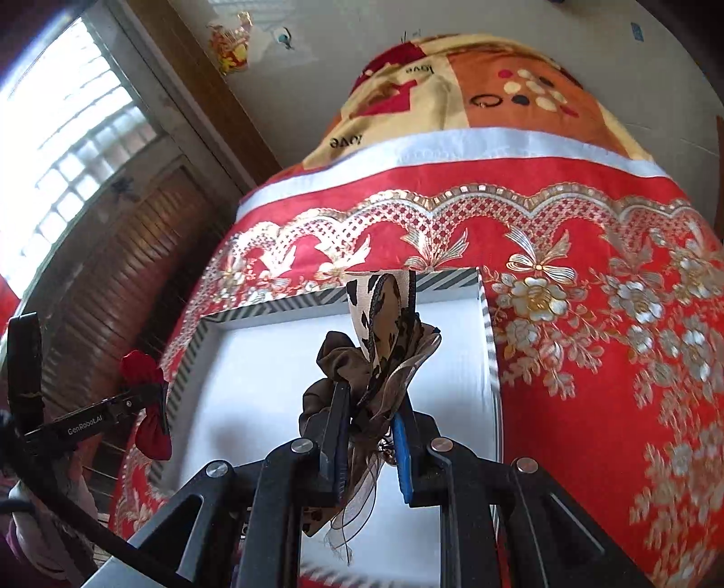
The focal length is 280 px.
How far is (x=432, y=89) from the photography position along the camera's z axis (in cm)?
31.0

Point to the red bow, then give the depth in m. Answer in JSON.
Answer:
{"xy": [155, 442], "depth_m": 0.170}

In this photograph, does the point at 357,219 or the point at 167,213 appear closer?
the point at 357,219

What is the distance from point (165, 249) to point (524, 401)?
684 mm

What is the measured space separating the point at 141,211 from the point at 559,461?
2.454 ft

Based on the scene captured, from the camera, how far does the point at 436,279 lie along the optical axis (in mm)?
218

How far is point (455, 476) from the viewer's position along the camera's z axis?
6.3cm

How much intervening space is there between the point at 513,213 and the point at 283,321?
272 mm

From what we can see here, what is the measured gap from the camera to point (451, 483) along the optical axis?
0.06 meters

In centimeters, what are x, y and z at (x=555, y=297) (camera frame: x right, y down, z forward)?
(16.3, -2.1, 19.7)

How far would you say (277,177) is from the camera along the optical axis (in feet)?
1.38

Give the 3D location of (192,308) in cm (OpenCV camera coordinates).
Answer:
(-30.4, -2.4, 42.7)

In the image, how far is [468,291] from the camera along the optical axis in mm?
221

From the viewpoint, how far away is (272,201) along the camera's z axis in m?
0.41

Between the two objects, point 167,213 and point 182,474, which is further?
point 167,213

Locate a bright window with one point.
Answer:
[68,135]

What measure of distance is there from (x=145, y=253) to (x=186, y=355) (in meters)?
0.35

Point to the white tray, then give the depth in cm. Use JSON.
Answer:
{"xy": [254, 362], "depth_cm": 28.6}

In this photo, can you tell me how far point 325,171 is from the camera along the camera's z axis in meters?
0.37

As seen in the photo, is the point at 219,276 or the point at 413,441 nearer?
the point at 413,441
